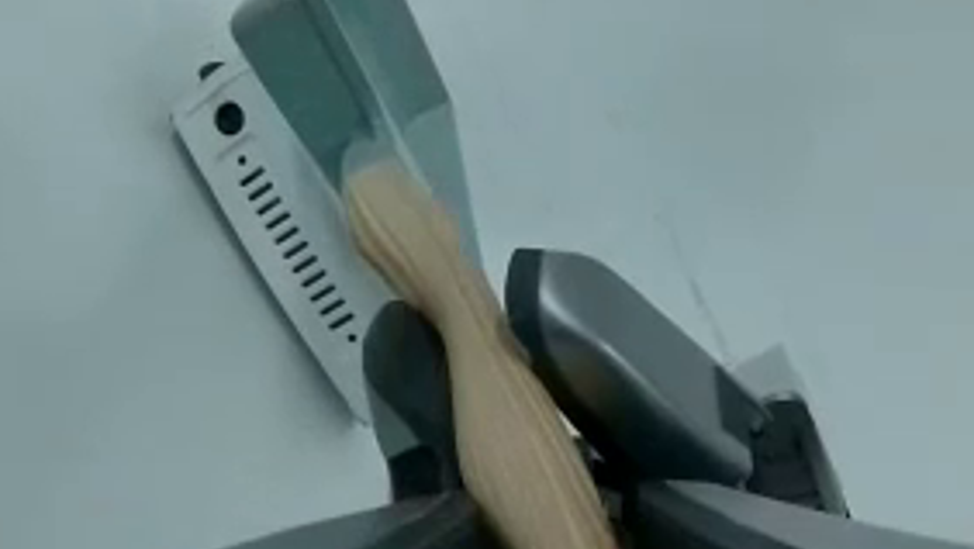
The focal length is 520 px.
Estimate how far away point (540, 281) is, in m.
0.11
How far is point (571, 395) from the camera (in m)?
0.11
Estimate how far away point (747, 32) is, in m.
0.63
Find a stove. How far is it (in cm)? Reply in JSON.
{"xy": [257, 229], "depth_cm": 32.7}
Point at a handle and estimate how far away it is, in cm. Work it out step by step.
Location: (523, 467)
Edge pixels: (476, 504), (582, 461)
Size in the image = sqrt((582 - 476)**2 + (504 - 461)**2) = 114 px
Physical size ~ 2.4 cm
Distance from the camera = focal length * physical size / size in the image = 520 * 2.4 / 114 = 10.9 cm
